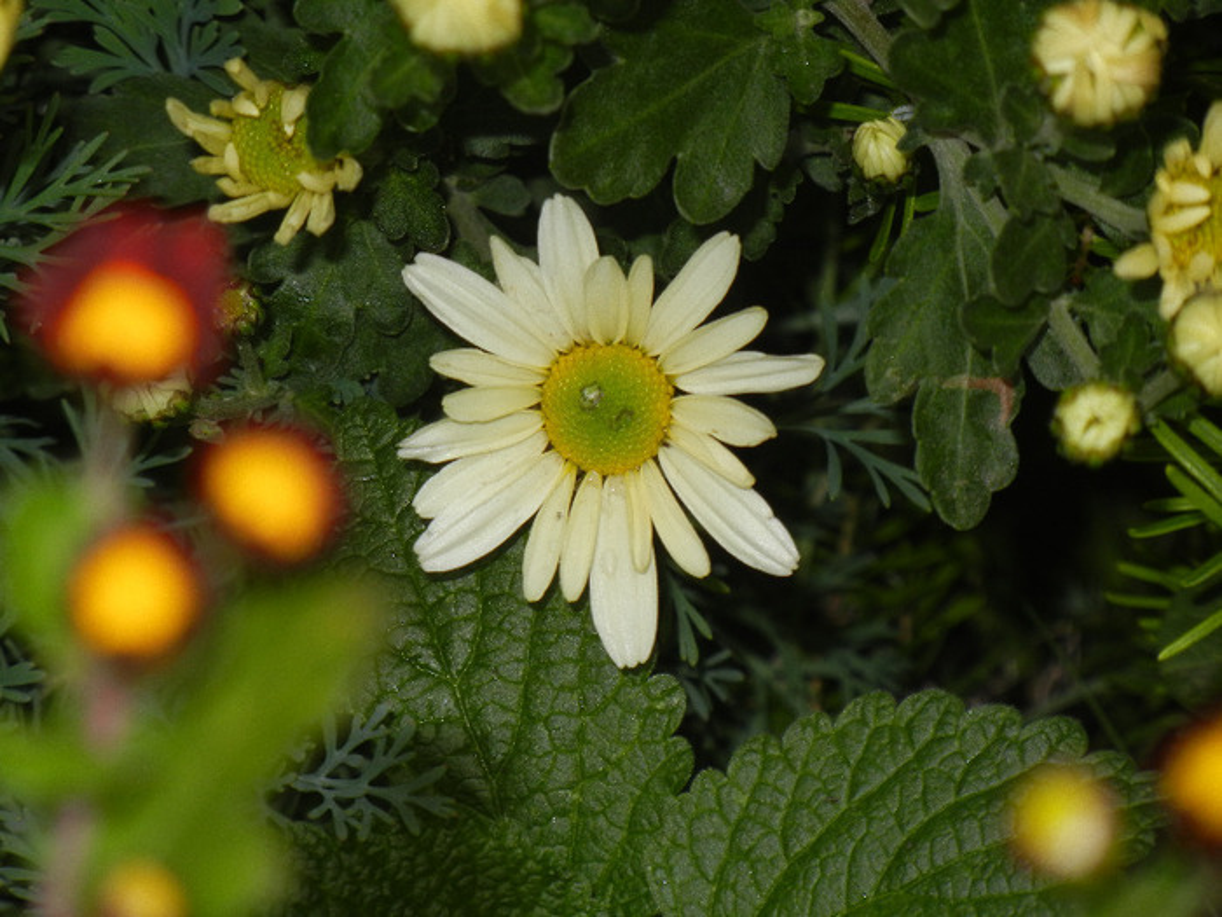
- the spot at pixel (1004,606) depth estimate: 0.31 m
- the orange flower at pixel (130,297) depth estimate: 0.24 m
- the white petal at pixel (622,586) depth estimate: 0.24 m
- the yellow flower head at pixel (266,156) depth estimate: 0.24 m
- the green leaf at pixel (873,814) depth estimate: 0.24 m
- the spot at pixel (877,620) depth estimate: 0.31 m
